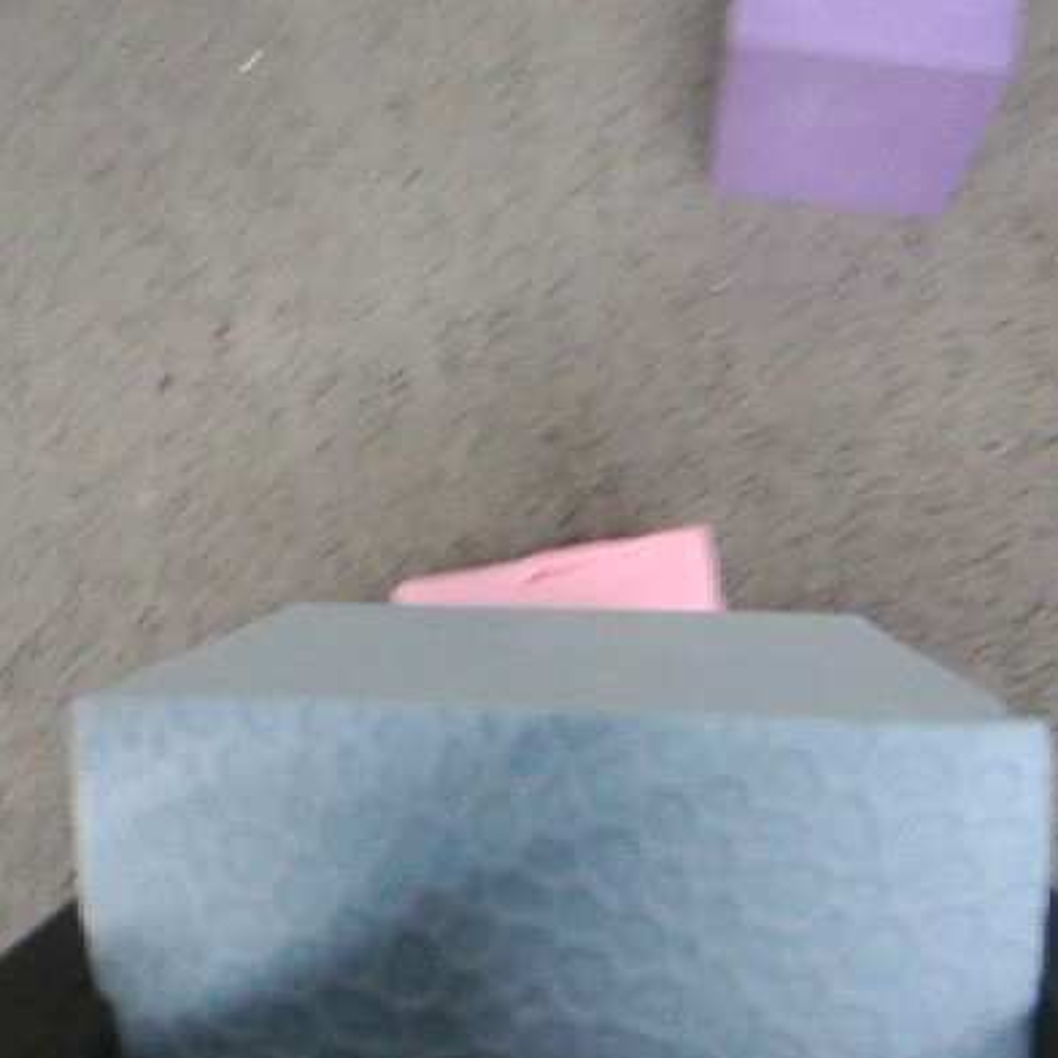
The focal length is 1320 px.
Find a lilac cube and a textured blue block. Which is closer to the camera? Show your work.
Lilac cube: at (856, 98), depth ~ 29.3 cm
Textured blue block: at (568, 981), depth ~ 8.2 cm
Comparison: 8.2 < 29.3
Answer: textured blue block
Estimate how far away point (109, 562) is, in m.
0.32
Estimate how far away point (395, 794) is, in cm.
8.2
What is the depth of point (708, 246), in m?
0.34
